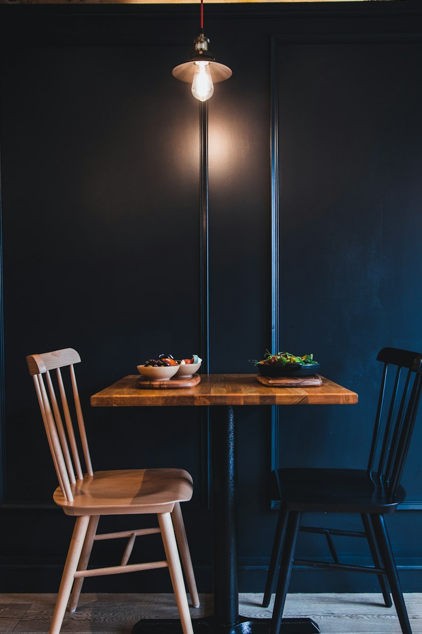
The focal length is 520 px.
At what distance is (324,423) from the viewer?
230 cm

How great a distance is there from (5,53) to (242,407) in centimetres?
187

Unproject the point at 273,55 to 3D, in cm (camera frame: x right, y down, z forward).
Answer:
(27, -113, 232)

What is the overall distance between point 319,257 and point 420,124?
2.41 ft

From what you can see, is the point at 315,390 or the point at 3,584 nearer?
the point at 315,390

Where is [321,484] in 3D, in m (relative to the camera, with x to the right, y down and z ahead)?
(0.40, 0.60, 1.84)

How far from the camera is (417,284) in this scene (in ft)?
7.58

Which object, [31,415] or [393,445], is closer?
[393,445]

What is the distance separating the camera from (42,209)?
2360 mm

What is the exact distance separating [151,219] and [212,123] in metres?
0.50

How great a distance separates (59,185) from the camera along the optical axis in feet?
7.74

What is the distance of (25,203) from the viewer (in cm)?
236

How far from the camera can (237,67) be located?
235cm

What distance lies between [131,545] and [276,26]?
7.43ft

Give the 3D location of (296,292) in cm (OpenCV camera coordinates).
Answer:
(38, -11, 232)

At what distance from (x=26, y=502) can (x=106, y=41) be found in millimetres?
2055

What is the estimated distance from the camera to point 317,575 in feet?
7.26

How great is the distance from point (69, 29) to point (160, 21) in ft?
1.31

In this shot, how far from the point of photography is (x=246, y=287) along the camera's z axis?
91.4 inches

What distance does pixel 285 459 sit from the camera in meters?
2.30

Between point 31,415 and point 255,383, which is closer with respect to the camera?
point 255,383
